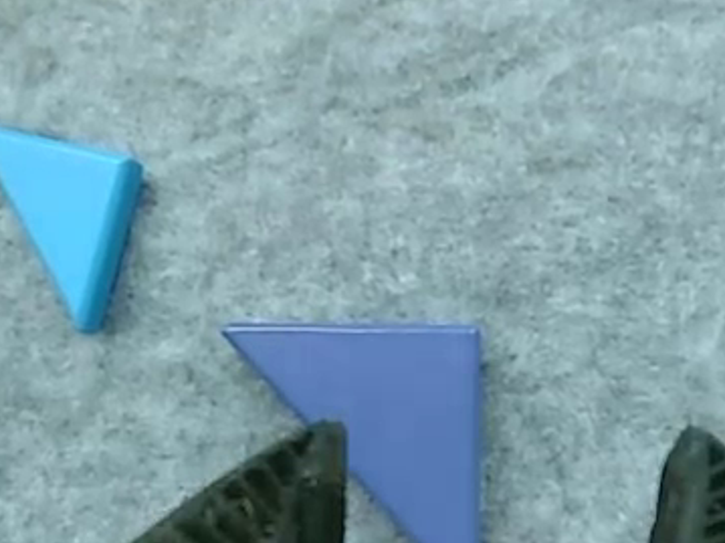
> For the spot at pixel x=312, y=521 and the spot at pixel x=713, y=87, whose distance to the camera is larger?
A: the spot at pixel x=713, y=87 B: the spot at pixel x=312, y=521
A
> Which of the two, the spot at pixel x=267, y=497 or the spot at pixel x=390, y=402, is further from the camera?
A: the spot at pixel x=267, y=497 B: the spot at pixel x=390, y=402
B
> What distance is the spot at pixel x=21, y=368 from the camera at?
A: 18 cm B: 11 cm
A
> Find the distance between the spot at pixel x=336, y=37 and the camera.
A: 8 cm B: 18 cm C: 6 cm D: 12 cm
B
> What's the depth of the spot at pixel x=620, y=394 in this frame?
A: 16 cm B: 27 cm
A
